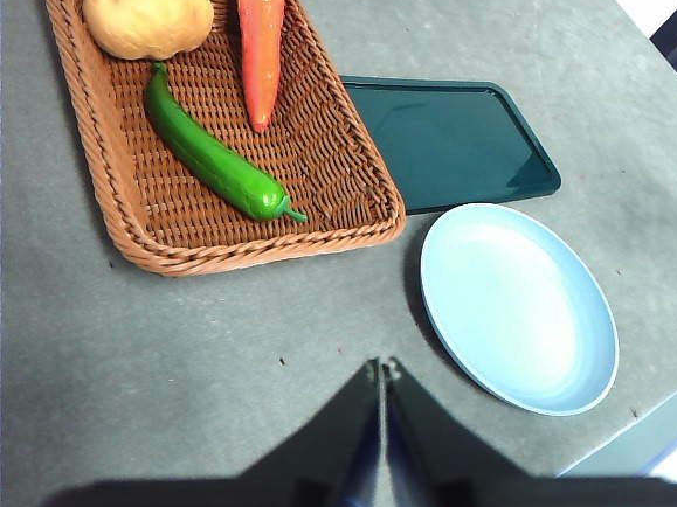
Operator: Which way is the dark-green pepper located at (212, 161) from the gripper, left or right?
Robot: Left for the dark-green pepper located at (212, 161).
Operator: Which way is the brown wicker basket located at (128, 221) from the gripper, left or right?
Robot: Left for the brown wicker basket located at (128, 221).
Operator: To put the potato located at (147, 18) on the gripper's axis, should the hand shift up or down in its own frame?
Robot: The gripper should go up.
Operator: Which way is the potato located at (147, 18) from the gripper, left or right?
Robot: Left for the potato located at (147, 18).
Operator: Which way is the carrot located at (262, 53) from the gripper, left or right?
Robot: Left for the carrot located at (262, 53).
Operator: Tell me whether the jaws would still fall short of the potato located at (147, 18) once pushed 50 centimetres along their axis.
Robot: No
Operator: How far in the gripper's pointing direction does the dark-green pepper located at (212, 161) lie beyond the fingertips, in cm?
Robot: Something like 25.2 centimetres.
